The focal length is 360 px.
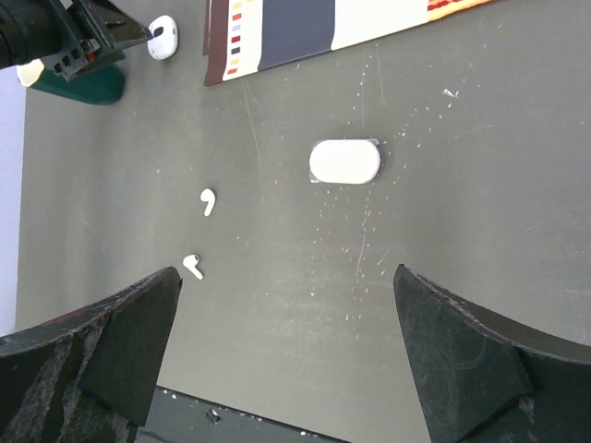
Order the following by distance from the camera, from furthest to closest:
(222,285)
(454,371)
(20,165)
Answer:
1. (20,165)
2. (222,285)
3. (454,371)

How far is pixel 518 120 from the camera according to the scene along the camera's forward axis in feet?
0.91

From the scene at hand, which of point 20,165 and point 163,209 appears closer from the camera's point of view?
point 163,209

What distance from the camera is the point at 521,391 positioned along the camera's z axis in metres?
0.07

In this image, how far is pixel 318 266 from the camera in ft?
1.18

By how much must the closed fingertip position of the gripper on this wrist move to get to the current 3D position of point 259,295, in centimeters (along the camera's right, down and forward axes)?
(-3.6, 5.7, 24.5)

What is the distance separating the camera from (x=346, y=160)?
328 millimetres

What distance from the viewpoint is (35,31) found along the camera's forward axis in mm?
337

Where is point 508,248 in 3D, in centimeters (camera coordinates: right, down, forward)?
(16.4, 1.9, 27.6)

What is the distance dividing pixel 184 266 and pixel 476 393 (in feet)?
1.36

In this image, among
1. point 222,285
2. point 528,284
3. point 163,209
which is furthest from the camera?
point 163,209

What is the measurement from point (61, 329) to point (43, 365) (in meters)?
0.02

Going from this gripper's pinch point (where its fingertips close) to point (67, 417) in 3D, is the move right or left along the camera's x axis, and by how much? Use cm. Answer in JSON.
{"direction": "left", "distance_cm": 4.4}

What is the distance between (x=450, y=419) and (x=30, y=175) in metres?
0.82

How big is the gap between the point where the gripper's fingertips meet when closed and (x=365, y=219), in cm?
20.2

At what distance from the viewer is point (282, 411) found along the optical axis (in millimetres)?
371

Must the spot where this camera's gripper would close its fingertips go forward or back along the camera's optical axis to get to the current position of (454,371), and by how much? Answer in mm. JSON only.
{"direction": "back", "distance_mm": 54}

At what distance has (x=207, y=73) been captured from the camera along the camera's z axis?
0.45 meters

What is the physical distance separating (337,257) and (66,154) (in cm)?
53.4

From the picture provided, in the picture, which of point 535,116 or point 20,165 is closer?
point 535,116

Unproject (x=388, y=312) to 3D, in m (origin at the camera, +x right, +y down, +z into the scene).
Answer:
(0.083, 0.078, 0.321)

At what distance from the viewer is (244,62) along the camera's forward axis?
0.42m

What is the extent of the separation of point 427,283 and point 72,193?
641mm

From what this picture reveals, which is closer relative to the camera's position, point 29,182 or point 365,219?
point 365,219

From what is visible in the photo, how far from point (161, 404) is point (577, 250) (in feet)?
1.56

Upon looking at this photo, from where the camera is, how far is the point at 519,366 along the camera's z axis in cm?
6.8

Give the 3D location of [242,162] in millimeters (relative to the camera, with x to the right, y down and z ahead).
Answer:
(-61, -71, 416)
